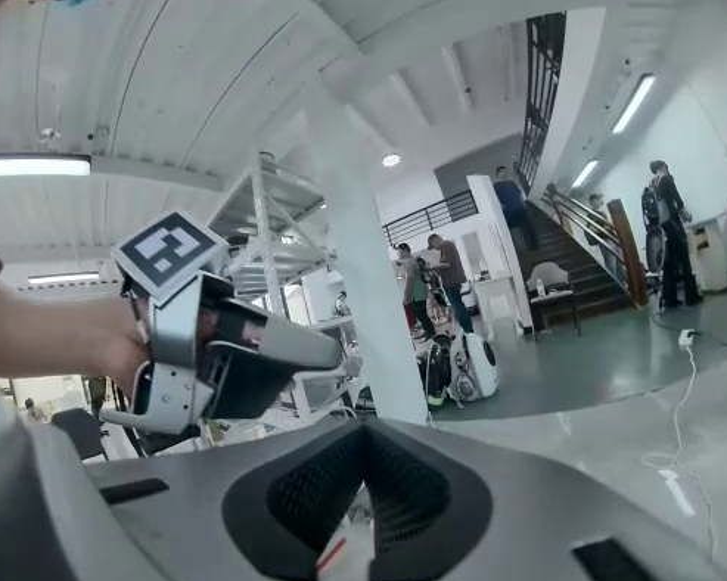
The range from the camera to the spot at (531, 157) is three hundred forty-four centimetres.
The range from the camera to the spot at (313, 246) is one hundred thirteen centimetres.
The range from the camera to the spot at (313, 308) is six hundred ninety-four centimetres.
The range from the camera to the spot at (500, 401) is one hundred three centimetres.
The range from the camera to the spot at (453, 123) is five hundred two centimetres.
